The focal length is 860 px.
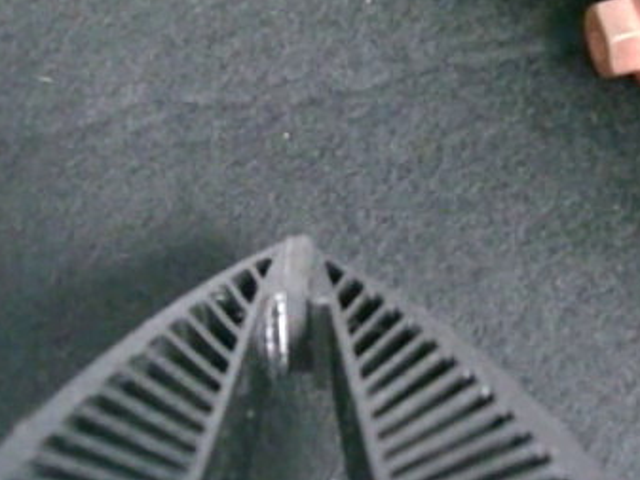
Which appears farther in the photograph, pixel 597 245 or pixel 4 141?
pixel 4 141

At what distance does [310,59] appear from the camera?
174mm

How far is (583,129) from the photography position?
0.156 m

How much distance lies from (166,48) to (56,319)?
6.0 centimetres

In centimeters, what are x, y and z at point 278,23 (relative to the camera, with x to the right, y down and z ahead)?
(-0.9, -4.5, 17.8)

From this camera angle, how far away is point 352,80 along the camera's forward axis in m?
0.170

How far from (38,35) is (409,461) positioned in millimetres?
139

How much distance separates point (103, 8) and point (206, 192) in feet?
0.171

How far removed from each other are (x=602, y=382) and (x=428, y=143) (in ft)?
0.175

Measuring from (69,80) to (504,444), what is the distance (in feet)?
0.427

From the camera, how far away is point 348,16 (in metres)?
0.175

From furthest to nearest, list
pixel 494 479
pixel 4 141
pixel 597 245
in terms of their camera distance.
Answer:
pixel 4 141 → pixel 597 245 → pixel 494 479

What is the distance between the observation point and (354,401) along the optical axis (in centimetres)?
10.2

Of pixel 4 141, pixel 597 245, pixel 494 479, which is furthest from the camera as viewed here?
pixel 4 141

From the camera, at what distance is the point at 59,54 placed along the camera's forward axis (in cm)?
18.8

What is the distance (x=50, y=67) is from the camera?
0.188 m

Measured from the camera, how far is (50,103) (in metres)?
0.185

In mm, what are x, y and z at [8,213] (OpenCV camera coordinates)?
(-63, -6, 179)

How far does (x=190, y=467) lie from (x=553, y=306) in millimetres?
79

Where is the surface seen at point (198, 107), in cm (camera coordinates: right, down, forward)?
(-2.5, -2.7, 17.6)

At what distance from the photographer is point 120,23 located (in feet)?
0.614

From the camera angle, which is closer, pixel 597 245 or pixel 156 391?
pixel 156 391

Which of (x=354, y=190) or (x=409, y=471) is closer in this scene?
(x=409, y=471)
